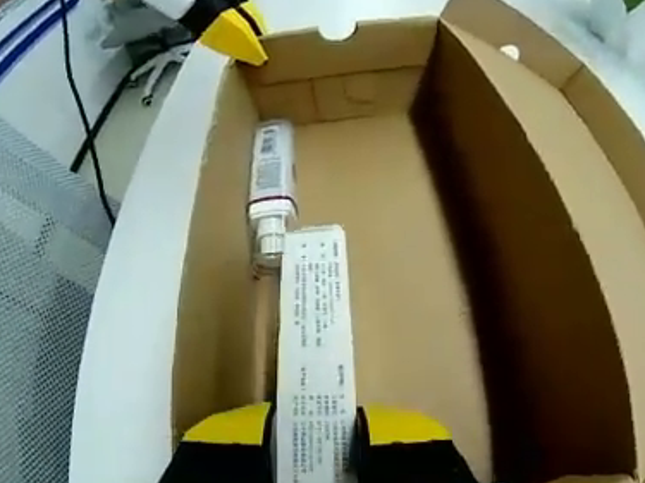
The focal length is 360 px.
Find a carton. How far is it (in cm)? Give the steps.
Location: (315, 341)
Edges: (276, 376), (355, 374)
Size in the image = √((355 − 276)² + (376 − 374)²) = 79 px
Actual size ≈ 2.7 cm
Distance = focal length × actual size / size in the image = 360 × 2.7 / 79 = 12.3 cm
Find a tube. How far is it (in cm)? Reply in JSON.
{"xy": [269, 195], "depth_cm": 22.2}
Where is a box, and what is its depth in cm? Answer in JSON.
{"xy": [212, 272], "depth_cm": 15.8}
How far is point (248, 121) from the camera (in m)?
0.247
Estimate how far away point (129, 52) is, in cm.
193.3
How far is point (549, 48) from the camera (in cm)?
22.6
